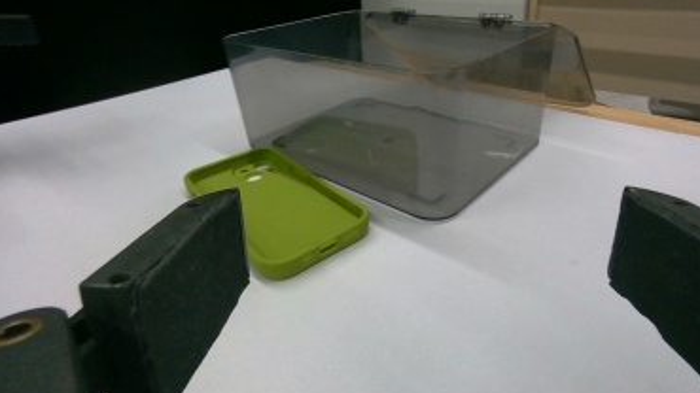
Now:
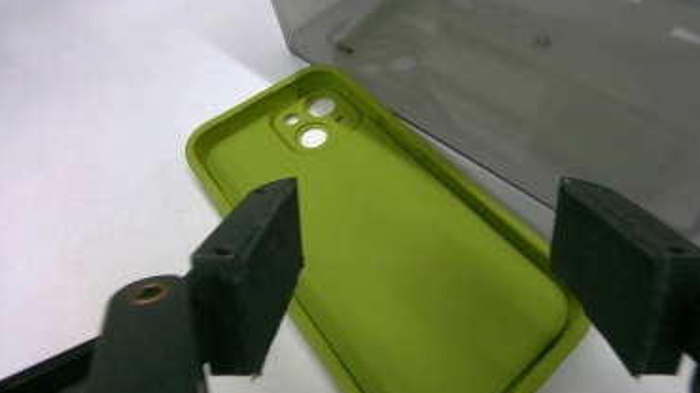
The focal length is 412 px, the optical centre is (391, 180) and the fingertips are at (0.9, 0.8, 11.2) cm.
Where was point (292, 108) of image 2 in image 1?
[245, 167]
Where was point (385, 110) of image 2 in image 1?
[295, 164]
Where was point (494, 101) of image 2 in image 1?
[355, 162]
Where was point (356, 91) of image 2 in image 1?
[281, 157]
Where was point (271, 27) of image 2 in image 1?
[242, 138]
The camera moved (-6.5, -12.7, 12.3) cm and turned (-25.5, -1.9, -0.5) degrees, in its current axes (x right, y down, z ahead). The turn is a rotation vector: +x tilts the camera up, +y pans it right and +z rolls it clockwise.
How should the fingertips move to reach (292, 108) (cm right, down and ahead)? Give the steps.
Match in image 1: (245, 167)
Lens distortion: small
Corrected for the turn = (245, 167) rotated by (25.5, 1.9, 0.5) degrees = (244, -33)
Shift in y = -33 - 108 = -141 px
Pixels from centre = -33 - 180 = -213 px
Depth = (focal length * move down - pixels from centre * move ahead) / shift = (412 * (-12.7) - (-213) * 12.3) / (-141) = (-5232.4 - (-2619.9)) / (-141) = -2612.5 / (-141) = 18.5 cm
Right of the camera = (x - centre x) * depth / focal length = (292 - 391) * 18.5 / 412 = -4.4 cm
Down from the camera = (y - centre y) * depth / focal length = (108 - 180) * 18.5 / 412 = -3.2 cm
Offset = (right, down, depth) - fingertips = (-4.4, -3.2, 18.5) - (0.9, 0.8, 11.2) = (-5.3, -4.0, 7.3) cm
Is that point where the fingertips would close? no
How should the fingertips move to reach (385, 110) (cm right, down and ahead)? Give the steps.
Match in image 1: (295, 164)
Lens distortion: small
Corrected for the turn = (295, 164) rotated by (25.5, 1.9, 0.5) degrees = (299, -37)
Shift in y = -37 - 110 = -147 px
Pixels from centre = -37 - 180 = -217 px
Depth = (focal length * move down - pixels from centre * move ahead) / shift = (412 * (-12.7) - (-217) * 12.3) / (-147) = (-5232.4 - (-2669.1)) / (-147) = -2563.3 / (-147) = 17.4 cm
Right of the camera = (x - centre x) * depth / focal length = (385 - 391) * 17.4 / 412 = -0.3 cm
Down from the camera = (y - centre y) * depth / focal length = (110 - 180) * 17.4 / 412 = -3.0 cm
Offset = (right, down, depth) - fingertips = (-0.3, -3.0, 17.4) - (0.9, 0.8, 11.2) = (-1.2, -3.8, 6.2) cm
Is that point where the fingertips would close? no
